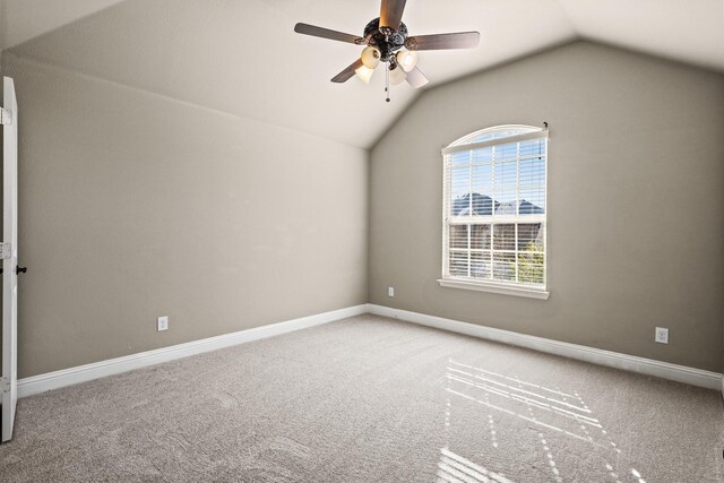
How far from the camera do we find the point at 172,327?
10.5 ft

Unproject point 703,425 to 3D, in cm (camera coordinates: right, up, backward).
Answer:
(204, -110, -214)

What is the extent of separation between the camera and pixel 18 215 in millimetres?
2447

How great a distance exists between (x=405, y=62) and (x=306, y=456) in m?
2.44

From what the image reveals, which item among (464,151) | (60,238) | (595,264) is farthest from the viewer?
(464,151)

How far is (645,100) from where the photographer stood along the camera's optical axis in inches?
115

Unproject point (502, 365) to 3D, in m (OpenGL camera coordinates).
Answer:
(1.23, -1.09, -3.12)

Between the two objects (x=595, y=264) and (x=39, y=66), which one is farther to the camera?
(x=595, y=264)

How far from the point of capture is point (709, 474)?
1703mm

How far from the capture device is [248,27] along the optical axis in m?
2.82

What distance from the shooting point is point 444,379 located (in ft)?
9.27

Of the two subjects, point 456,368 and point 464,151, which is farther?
point 464,151

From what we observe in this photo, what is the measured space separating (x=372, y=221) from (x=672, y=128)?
129 inches

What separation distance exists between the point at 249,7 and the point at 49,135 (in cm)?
171

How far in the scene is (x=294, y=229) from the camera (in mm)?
4191

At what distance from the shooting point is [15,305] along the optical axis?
2.13 metres

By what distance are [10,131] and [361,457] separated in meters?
2.62

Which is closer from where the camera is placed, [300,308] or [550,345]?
[550,345]

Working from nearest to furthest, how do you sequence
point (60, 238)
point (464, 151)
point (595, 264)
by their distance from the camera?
1. point (60, 238)
2. point (595, 264)
3. point (464, 151)

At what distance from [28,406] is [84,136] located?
75.0 inches

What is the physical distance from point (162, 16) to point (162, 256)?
1857 mm

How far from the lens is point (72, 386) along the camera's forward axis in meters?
2.62

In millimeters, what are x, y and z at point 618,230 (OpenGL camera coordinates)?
(2192, 97, -3057)
